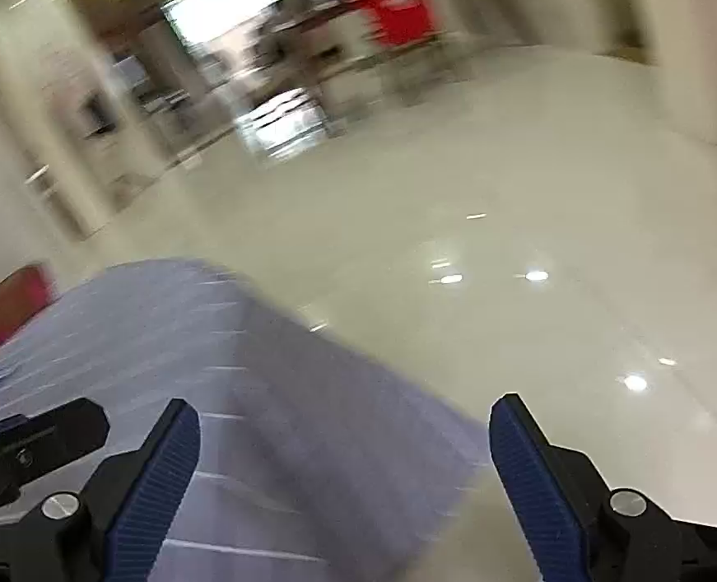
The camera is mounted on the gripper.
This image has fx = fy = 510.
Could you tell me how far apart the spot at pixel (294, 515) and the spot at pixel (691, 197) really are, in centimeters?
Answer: 144.5 cm
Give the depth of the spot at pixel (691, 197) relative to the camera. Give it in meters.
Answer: It's roughly 1.246 m from the lens.
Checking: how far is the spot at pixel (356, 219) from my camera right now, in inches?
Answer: Its depth is about 79.8 in.
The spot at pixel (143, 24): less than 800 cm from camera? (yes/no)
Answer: yes
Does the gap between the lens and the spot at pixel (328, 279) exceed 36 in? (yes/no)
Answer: yes
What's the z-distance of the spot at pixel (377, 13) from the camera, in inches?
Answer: 97.9 in, roughly.
